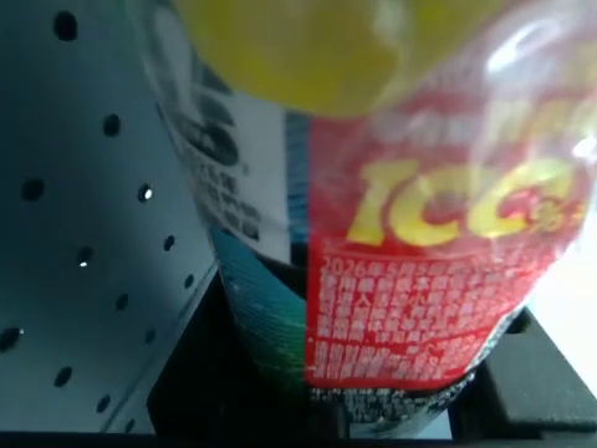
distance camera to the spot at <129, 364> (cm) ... 14
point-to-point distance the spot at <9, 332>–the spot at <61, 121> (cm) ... 5
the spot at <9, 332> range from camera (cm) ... 9
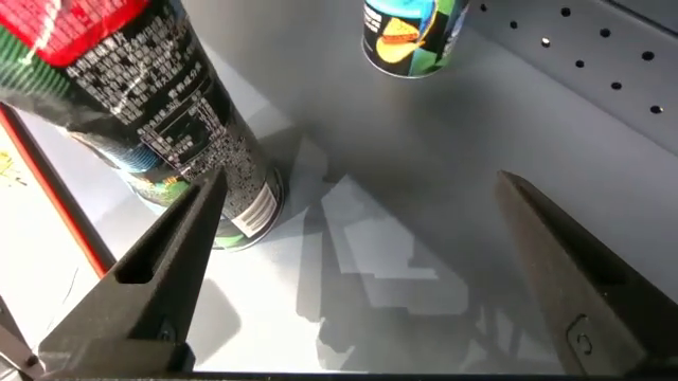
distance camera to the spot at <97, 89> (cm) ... 9
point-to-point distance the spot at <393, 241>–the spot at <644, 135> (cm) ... 18
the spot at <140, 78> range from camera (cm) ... 10
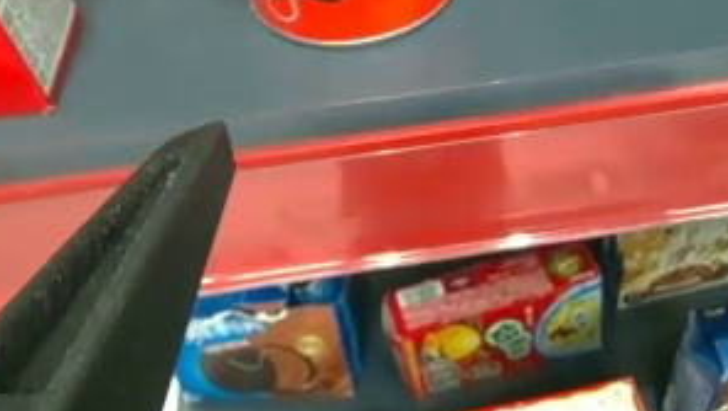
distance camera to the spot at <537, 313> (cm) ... 55
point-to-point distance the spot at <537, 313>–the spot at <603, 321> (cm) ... 8
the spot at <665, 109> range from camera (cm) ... 21
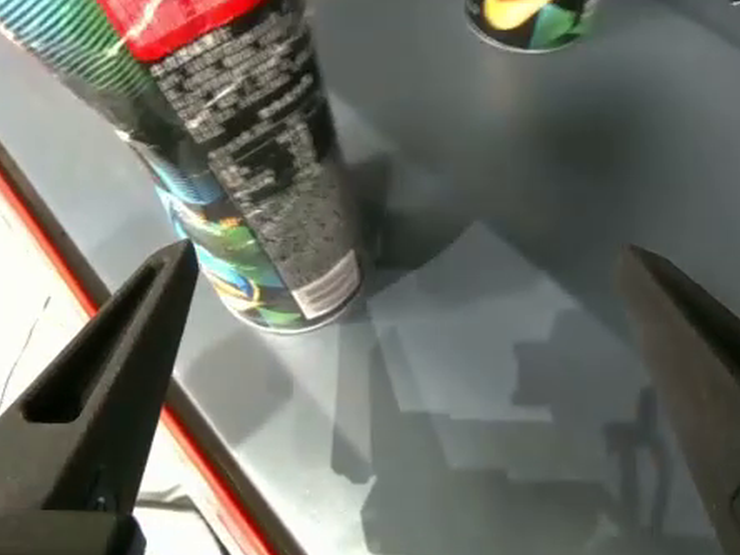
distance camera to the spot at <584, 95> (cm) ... 26
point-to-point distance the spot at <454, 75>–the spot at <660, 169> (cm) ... 11
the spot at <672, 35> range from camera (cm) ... 27
